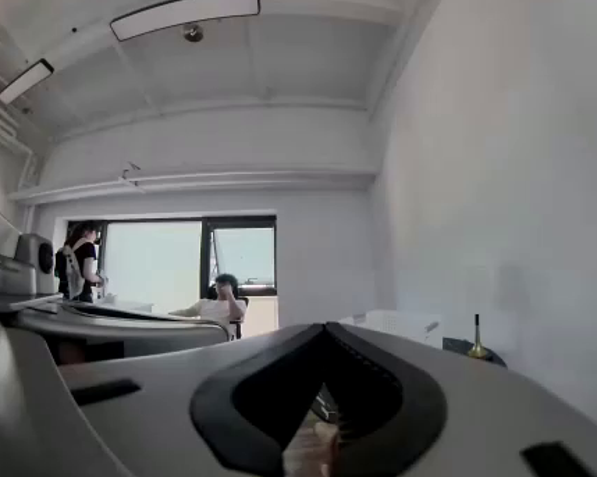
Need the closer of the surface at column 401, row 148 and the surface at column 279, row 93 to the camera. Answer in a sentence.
Out of the surface at column 401, row 148 and the surface at column 279, row 93, closest to the camera is the surface at column 401, row 148.
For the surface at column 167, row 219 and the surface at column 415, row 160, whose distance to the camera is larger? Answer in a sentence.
Between the surface at column 167, row 219 and the surface at column 415, row 160, the more distant from the lens is the surface at column 167, row 219.
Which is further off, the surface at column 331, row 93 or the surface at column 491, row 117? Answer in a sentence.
In this photo, of the surface at column 331, row 93 and the surface at column 491, row 117, the more distant one is the surface at column 331, row 93.
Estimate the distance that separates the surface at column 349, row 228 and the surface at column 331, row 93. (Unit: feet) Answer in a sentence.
The straight-line distance between the surface at column 349, row 228 and the surface at column 331, row 93 is 5.8 ft.
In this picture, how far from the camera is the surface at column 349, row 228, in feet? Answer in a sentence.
The surface at column 349, row 228 appears at a camera distance of 7.3 ft.
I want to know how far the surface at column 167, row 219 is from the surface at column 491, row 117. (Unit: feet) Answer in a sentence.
In the real scene, the surface at column 167, row 219 and the surface at column 491, row 117 are separated by 10.5 ft, point to point.
